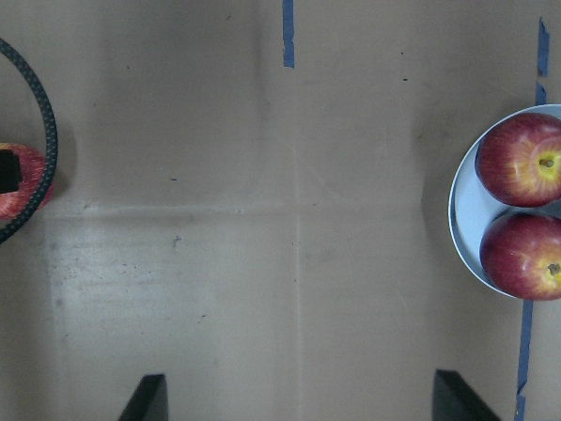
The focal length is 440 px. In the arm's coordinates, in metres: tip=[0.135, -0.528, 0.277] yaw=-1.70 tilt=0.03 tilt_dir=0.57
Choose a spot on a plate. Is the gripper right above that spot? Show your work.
Plate: at (475, 209)
Spot straight below the gripper: (284, 262)
Error right in the image ≈ 0.180 m
Error up in the image ≈ 0.050 m
Image right, in the arm's axes = (cos(yaw), sin(yaw)) = (cos(-1.70), sin(-1.70)) = (-0.129, -0.992)
Image up, in the arm's axes = (-sin(yaw), cos(yaw)) = (0.992, -0.129)
Move = error right × image right + error up × image up = 0.180 × (-0.129, -0.992) + 0.050 × (0.992, -0.129) = (0.026, -0.185) m
Goal = tip + move = (0.135, -0.528) + (0.026, -0.185) = (0.161, -0.713) m
Distance to move = √(0.026² + (-0.185)²) = 0.187 m
Lined up (within 0.02 m)? 0.187 ≥ 0.02, so no
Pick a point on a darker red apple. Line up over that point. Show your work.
Darker red apple: at (522, 243)
Spot straight below the gripper: (284, 262)
Error right in the image ≈ 0.198 m
Error up in the image ≈ 0.023 m
Image right, in the arm's axes = (cos(yaw), sin(yaw)) = (cos(-1.70), sin(-1.70)) = (-0.129, -0.992)
Image up, in the arm's axes = (-sin(yaw), cos(yaw)) = (0.992, -0.129)
Move = error right × image right + error up × image up = 0.198 × (-0.129, -0.992) + 0.023 × (0.992, -0.129) = (-0.003, -0.199) m
Goal = tip + move = (0.135, -0.528) + (-0.003, -0.199) = (0.132, -0.727) m
Distance to move = √((-0.003)² + (-0.199)²) = 0.199 m
Already lined up (within 0.02 m)? 0.199 ≥ 0.02, so no
